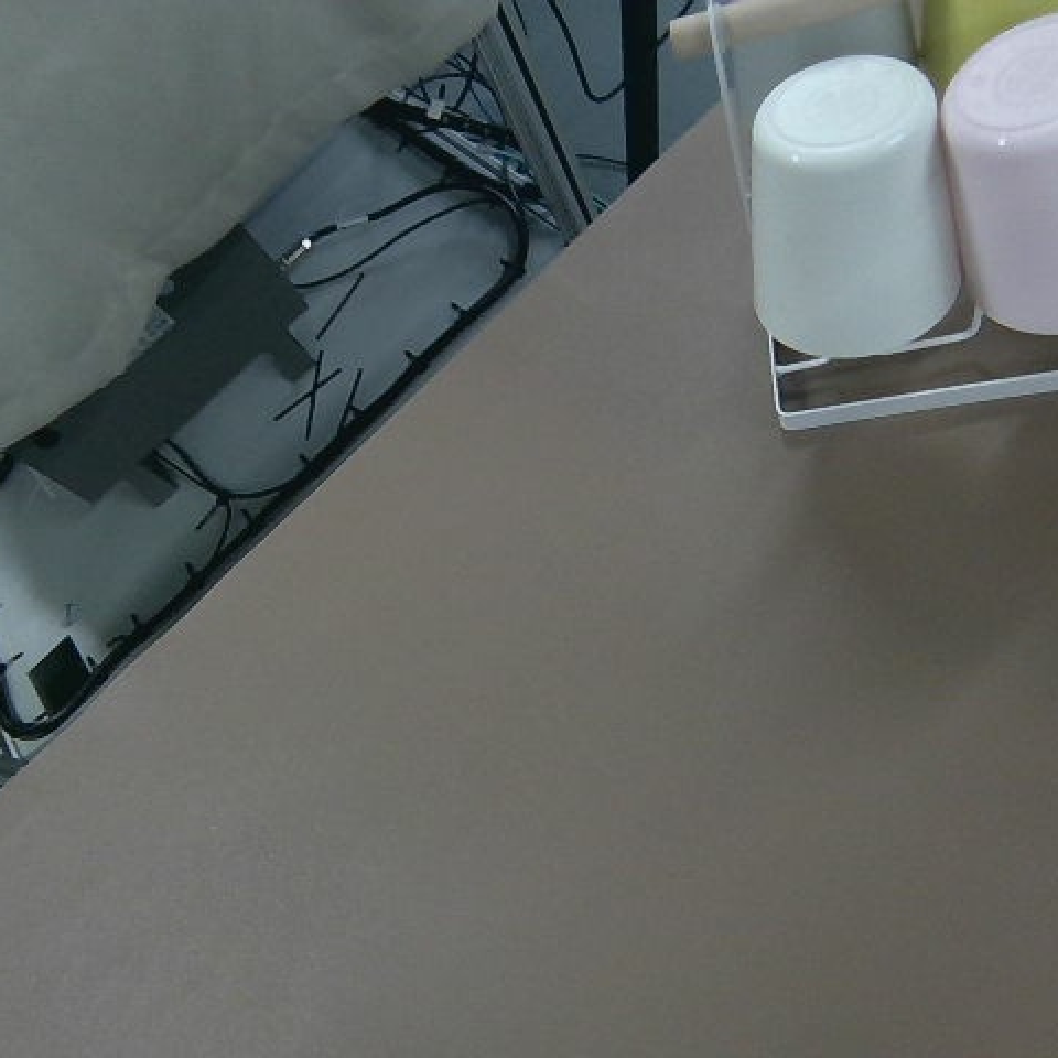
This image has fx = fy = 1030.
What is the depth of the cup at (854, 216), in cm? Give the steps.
Actual size ≈ 10.5 cm
Opposite edges: (848, 58), (860, 355)
Size in the image = √((860 − 848)² + (355 − 58)²) = 297 px
Depth = focal length × actual size / size in the image = 1030 × 10.5 / 297 = 36.4 cm
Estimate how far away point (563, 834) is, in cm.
44.5
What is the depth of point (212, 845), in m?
0.516
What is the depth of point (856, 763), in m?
0.409
